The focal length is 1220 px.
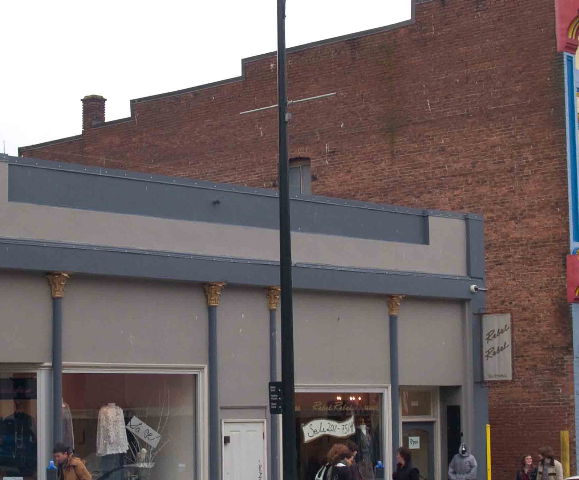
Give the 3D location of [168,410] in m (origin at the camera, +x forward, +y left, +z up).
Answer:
(19.44, 1.94, -2.73)

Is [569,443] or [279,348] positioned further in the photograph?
[569,443]

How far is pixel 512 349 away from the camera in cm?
2401

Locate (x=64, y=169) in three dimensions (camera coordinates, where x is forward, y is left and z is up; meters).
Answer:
(18.12, 3.36, 1.06)

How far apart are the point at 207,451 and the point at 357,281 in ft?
14.4

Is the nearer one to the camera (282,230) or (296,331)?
(282,230)

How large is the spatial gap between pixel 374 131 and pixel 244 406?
34.6 ft

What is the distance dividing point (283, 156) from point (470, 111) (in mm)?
10811

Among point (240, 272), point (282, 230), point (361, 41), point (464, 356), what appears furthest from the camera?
point (361, 41)

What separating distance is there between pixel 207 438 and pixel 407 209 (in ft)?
21.1

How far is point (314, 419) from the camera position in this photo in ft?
69.9

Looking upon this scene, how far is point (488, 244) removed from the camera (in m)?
26.4

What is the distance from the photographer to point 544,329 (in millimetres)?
25463

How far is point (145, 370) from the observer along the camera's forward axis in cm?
1895

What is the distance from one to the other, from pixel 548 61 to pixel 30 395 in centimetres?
1376

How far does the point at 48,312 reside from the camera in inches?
697

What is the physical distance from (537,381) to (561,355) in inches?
30.1

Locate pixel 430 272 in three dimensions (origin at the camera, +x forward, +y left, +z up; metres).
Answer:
(23.44, -2.68, -0.62)

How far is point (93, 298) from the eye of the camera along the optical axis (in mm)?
18297

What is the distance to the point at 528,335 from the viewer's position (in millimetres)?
25683

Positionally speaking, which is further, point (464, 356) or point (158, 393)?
point (464, 356)

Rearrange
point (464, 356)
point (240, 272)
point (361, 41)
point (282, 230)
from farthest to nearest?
point (361, 41)
point (464, 356)
point (240, 272)
point (282, 230)

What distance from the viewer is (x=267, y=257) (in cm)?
2074
